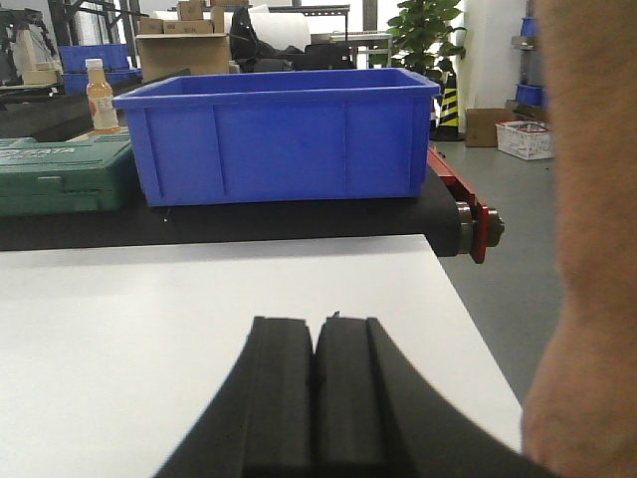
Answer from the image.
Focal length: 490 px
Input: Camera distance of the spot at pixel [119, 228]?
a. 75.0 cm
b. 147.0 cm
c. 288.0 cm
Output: a. 75.0 cm
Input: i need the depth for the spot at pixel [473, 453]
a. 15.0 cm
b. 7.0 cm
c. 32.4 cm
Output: b. 7.0 cm
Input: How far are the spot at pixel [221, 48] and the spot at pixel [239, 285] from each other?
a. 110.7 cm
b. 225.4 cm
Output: b. 225.4 cm
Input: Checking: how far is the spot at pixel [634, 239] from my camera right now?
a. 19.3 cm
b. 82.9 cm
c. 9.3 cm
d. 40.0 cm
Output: a. 19.3 cm
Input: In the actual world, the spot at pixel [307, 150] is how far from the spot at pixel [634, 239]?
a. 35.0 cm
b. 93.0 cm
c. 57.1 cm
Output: c. 57.1 cm
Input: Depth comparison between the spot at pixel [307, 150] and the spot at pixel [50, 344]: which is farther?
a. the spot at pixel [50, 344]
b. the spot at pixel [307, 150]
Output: b. the spot at pixel [307, 150]
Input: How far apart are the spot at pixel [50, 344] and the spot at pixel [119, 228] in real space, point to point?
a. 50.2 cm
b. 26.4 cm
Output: b. 26.4 cm
